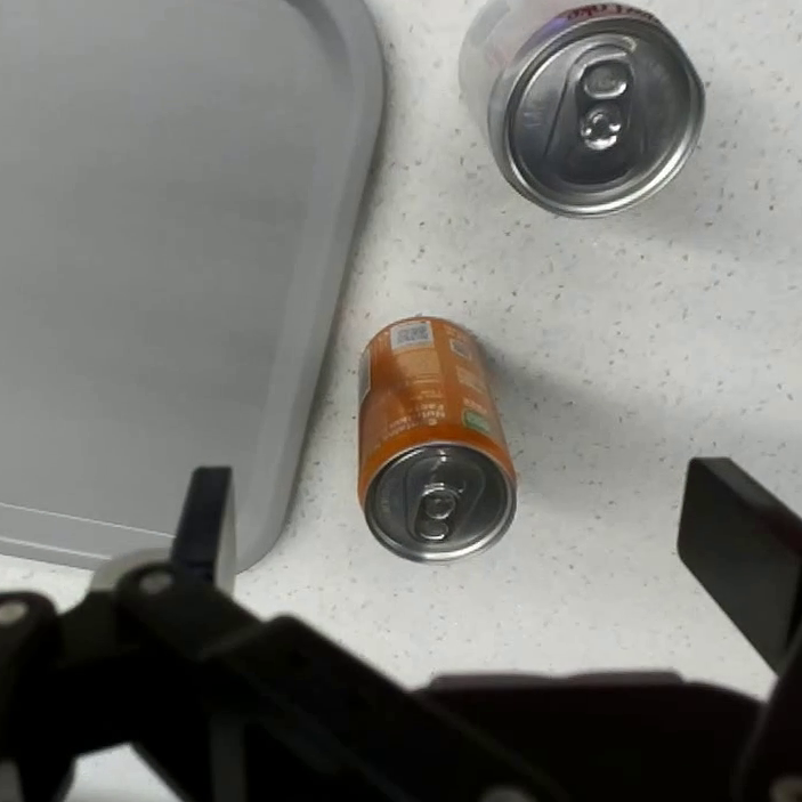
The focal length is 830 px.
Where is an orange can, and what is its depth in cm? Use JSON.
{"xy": [438, 477], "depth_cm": 29.2}
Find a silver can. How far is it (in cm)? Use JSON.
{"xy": [581, 81], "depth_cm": 22.2}
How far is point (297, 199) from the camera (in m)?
0.34
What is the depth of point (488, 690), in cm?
9.3
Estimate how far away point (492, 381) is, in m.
0.39
